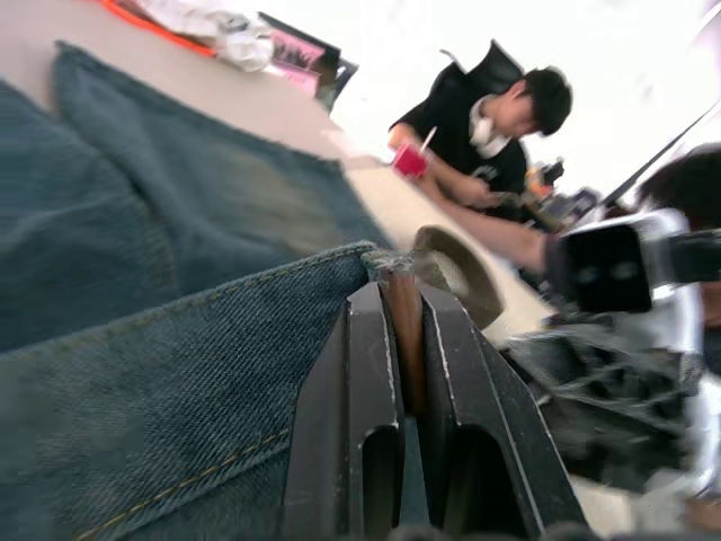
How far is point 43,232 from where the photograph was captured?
0.585 feet

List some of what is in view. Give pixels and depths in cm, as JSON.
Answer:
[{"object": "belt", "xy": [404, 327], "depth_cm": 8.0}, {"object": "person", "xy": [484, 135], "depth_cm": 137.1}]

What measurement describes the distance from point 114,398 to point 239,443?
3.1 centimetres

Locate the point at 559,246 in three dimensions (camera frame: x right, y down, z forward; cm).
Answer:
(10.1, -1.2, 22.7)

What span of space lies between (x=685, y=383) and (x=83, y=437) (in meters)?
0.174

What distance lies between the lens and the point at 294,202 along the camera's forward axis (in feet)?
1.241

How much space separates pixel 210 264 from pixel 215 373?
12.7 cm

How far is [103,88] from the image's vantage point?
30.3cm

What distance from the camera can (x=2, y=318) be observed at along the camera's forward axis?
0.126 metres

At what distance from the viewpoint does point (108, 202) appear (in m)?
0.215

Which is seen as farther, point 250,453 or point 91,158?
point 91,158

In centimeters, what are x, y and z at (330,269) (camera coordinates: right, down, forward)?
(-0.9, 0.0, 13.6)

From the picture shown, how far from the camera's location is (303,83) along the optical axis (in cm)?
96.4

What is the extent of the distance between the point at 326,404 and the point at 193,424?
0.052m

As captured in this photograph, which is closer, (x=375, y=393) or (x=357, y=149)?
(x=375, y=393)

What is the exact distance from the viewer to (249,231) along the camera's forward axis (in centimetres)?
28.2

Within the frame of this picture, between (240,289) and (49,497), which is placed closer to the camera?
(49,497)

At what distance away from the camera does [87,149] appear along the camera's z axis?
23.4 centimetres
